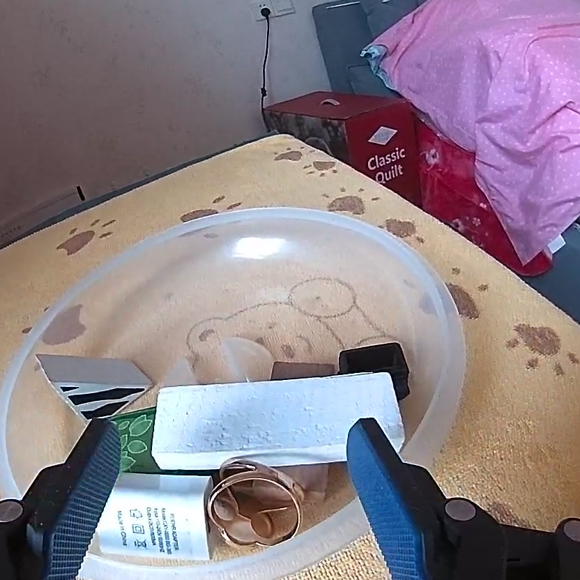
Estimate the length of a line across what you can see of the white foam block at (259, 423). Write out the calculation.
True span ≈ 8.9 cm
Edge pixels: (153, 431), (399, 413)
Apparent span = √((399 − 153)² + (431 − 413)²) = 247 px
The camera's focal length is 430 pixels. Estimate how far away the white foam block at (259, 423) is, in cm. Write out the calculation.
Distance from the camera = focal length × true span ÷ apparent span = 430 × 8.9 ÷ 247 = 15.5 cm
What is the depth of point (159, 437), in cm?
14.9
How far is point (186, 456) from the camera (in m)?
0.14
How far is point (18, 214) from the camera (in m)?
1.50
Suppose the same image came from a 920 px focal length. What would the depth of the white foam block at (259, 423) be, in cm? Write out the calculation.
Distance from the camera = focal length × true span ÷ apparent span = 920 × 8.9 ÷ 247 = 33.1 cm
